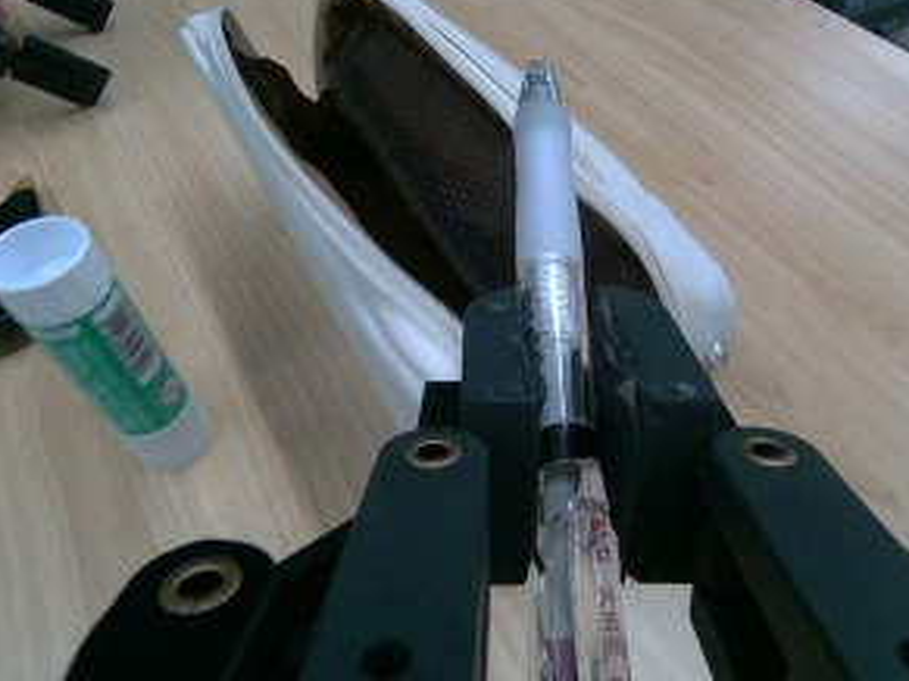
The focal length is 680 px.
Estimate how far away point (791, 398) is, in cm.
25.0
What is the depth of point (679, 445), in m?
0.07
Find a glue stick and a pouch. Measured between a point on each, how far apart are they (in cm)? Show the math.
Glue stick: pixel (45, 267), depth ≈ 16.7 cm
Pouch: pixel (382, 157), depth ≈ 24.6 cm
Offset in the image plane ≈ 8.3 cm
Depth offset = 24.6 - 16.7 = 7.9 cm
Total distance = √(offset in the image plane² + depth offset²) = √(8.3² + 7.9²) = 11.5 cm
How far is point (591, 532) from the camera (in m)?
0.09
